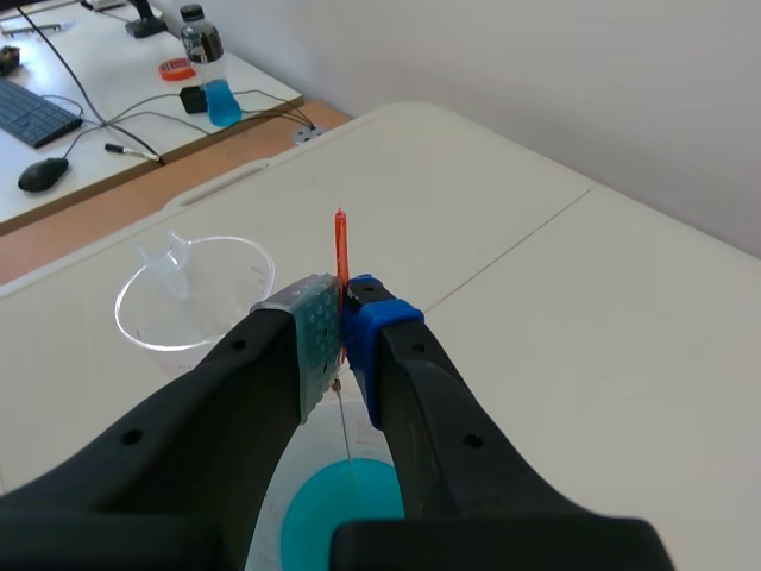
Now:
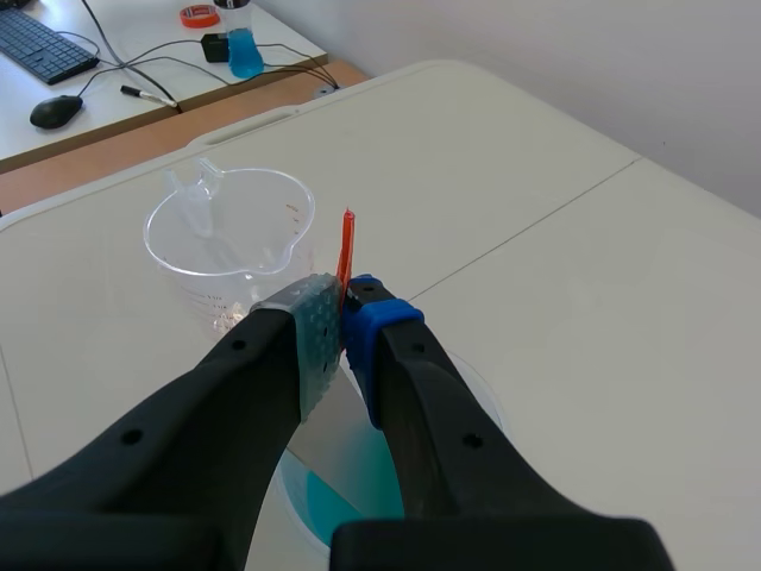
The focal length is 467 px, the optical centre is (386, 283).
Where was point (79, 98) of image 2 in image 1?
[64, 159]
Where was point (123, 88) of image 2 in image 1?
[106, 146]
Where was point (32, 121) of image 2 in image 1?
[20, 186]
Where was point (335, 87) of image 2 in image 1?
[312, 128]
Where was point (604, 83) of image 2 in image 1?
[563, 110]
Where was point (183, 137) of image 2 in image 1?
[167, 189]
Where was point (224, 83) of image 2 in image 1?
[204, 133]
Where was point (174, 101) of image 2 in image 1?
[156, 155]
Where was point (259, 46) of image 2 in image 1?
[236, 94]
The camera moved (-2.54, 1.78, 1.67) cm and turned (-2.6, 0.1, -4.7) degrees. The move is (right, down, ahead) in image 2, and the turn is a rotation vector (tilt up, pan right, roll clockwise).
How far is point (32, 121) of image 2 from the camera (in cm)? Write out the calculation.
In image 1: (20, 186)
Lens distortion: too large to triangulate
Depth by eye ≈ 82.9 cm
